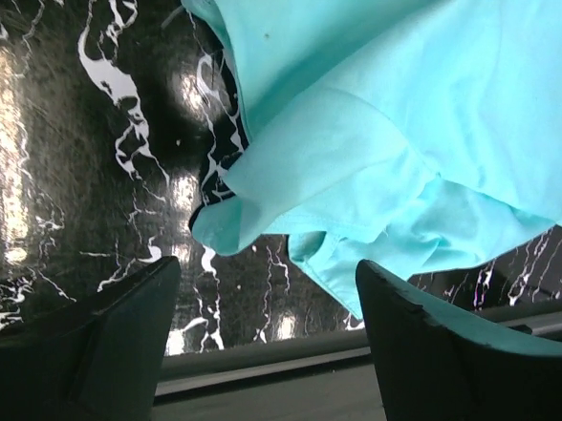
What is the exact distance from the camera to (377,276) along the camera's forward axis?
12.7 cm

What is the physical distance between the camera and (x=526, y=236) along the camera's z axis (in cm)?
32.4

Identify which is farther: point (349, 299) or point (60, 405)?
point (349, 299)

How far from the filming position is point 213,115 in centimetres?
20.5

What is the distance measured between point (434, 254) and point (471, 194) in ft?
0.177

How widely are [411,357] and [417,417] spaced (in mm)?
14

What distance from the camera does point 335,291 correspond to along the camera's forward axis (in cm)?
27.4

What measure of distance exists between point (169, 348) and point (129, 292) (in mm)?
169

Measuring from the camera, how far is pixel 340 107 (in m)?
0.183

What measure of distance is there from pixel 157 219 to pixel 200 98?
72 millimetres

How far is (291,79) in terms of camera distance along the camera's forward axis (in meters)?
0.200

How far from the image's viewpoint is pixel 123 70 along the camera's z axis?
7.07 inches

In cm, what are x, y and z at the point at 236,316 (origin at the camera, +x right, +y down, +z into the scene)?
(-3.2, 7.5, 26.2)

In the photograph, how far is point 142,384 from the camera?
0.106m

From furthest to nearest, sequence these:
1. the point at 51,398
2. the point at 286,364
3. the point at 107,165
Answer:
the point at 286,364 → the point at 107,165 → the point at 51,398

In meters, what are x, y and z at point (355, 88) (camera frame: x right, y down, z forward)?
(0.036, -0.060, 0.184)

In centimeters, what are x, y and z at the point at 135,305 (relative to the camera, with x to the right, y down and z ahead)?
(-4.0, 2.6, 10.0)

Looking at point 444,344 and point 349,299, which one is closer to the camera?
point 444,344

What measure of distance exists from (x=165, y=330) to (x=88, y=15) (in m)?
0.143

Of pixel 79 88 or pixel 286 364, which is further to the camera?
pixel 286 364

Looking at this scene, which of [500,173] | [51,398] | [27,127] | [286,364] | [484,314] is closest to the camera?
[51,398]

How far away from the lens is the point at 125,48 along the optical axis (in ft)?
0.580

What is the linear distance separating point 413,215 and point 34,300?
25.6 cm
